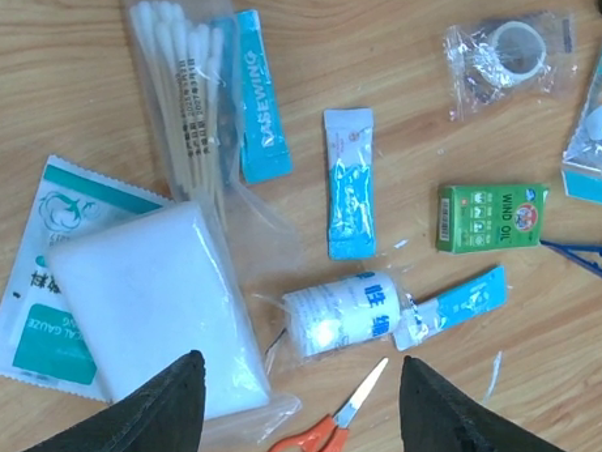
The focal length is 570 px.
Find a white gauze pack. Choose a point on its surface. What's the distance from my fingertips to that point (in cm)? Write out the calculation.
Where the fingertips would meet: pixel (300, 365), depth ≈ 14.9 cm
White gauze pack: pixel (142, 277), depth ≈ 23.4 cm
Ahead = object depth − fingertip depth = 23.4 − 14.9 = 8.5 cm
Right of the fingertips ≈ -6.6 cm
Down from the fingertips ≈ -2.6 cm
Straight-line distance = √(ahead² + right² + down²) = √(8.5² + (-6.6)² + (-2.6)²) = 11.1 cm
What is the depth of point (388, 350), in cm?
31.8
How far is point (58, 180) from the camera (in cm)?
24.6
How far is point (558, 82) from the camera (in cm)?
31.1
